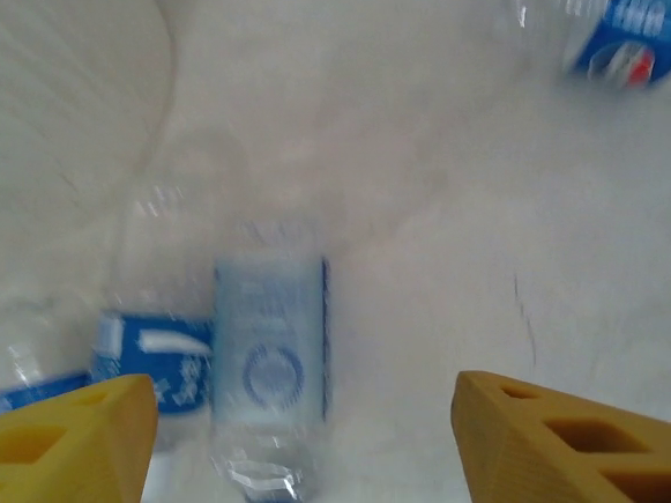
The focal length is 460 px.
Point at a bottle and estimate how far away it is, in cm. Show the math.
Location: (269, 390)
Opposite edges: (215, 359), (328, 361)
Size in the image = √((328 − 215)² + (361 − 359)²) = 113 px
Physical size ≈ 5.4 cm
Depth = focal length × physical size / size in the image = 460 × 5.4 / 113 = 22.0 cm
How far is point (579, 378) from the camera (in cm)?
23.0
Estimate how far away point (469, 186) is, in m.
0.259
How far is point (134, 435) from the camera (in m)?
0.082
